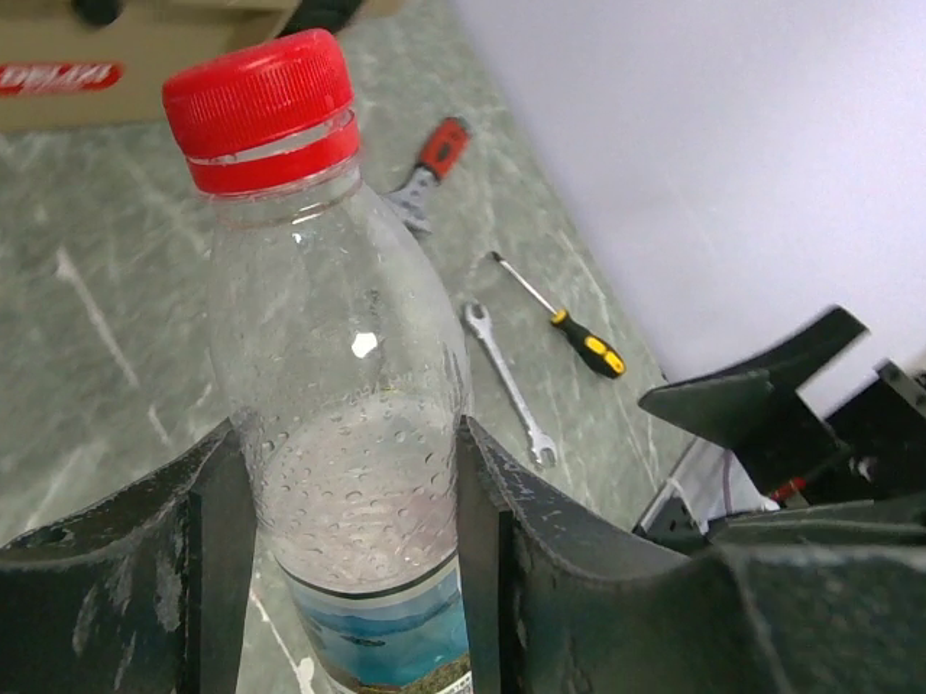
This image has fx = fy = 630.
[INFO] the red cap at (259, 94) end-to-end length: 3.2 cm
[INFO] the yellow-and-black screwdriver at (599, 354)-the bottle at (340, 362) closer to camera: the bottle
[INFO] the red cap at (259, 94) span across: 2.2 cm
